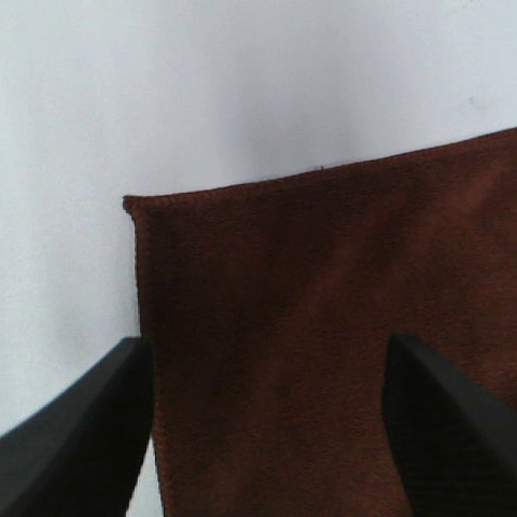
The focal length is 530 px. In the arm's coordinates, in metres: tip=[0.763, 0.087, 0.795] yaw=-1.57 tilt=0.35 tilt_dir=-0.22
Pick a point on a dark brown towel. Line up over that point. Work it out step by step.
Dark brown towel: at (474, 245)
Spot straight below the gripper: (248, 321)
Offset right in the image ≈ 0.082 m
Offset up in the image ≈ 0.028 m
Image right, in the arm's axes = (cos(yaw), sin(yaw)) = (cos(-1.57), sin(-1.57)) = (0.001, -1.000)
Image up, in the arm's axes = (-sin(yaw), cos(yaw)) = (1.000, 0.001)
Move = offset right × image right + offset up × image up = 0.082 × (0.001, -1.000) + 0.028 × (1.000, 0.001) = (0.028, -0.082) m
Goal = tip + move = (0.763, 0.087) + (0.028, -0.082) = (0.791, 0.005) m
Length of the move = √(0.028² + (-0.082)²) = 0.087 m
Lined up before moving (within 0.02 m)? 0.087 ≥ 0.02, so no
